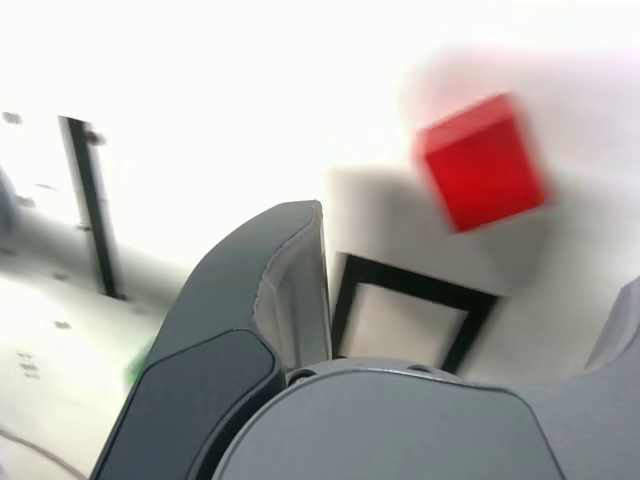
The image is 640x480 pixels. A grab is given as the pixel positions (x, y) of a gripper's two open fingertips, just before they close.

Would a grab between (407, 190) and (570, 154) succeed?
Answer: Yes

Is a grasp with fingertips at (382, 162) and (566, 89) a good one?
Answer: Yes

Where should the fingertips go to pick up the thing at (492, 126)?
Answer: [[415, 183], [549, 126]]

